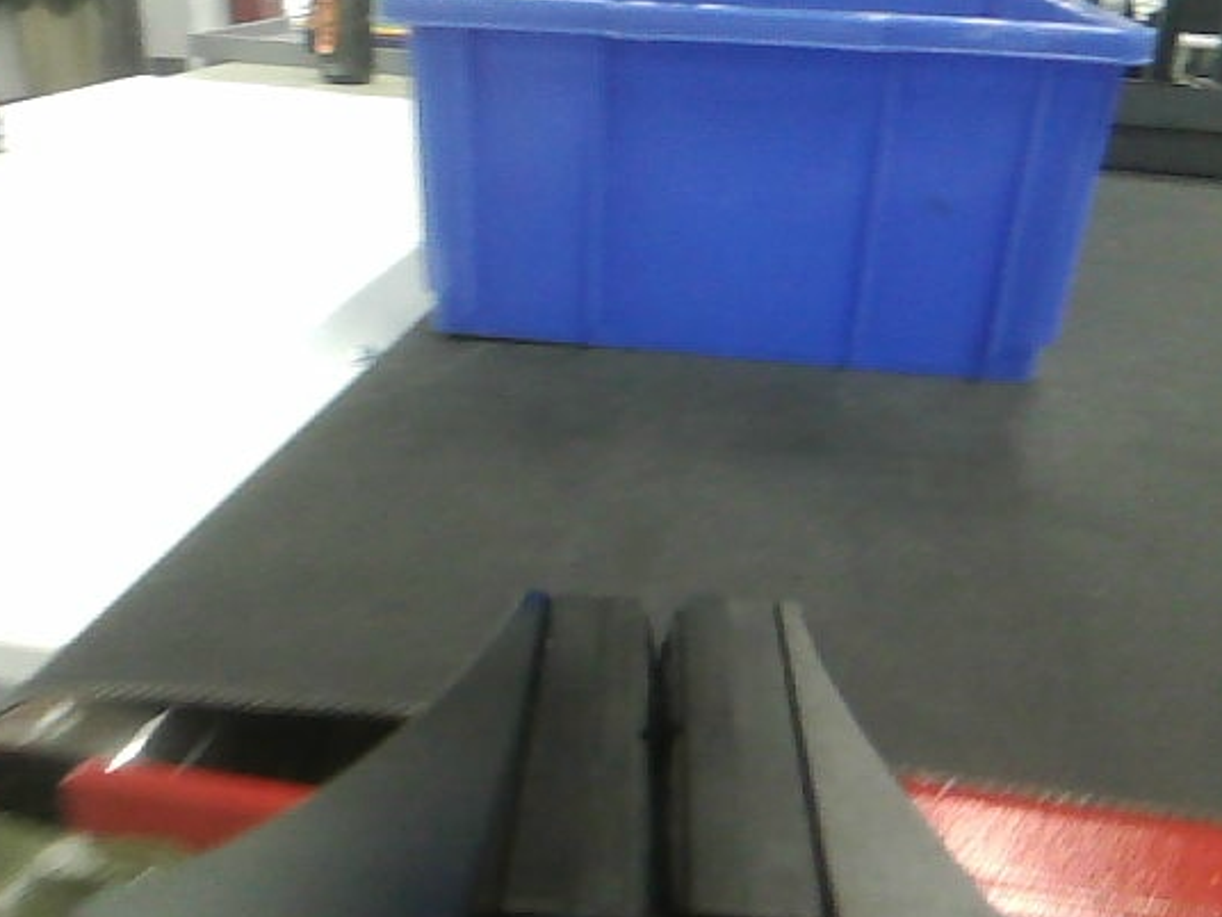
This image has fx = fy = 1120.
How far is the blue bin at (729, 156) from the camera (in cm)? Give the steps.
Actual span ~ 31.9 cm
Endpoints: (421, 132), (1093, 186)
Span in the image = sqrt((1093 - 421)**2 + (186 - 132)**2) = 674 px
Depth = focal length * actual span / span in the image = 1120 * 31.9 / 674 = 53.0 cm
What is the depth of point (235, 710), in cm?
31.5
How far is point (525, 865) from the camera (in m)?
0.08
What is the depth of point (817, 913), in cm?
7.7
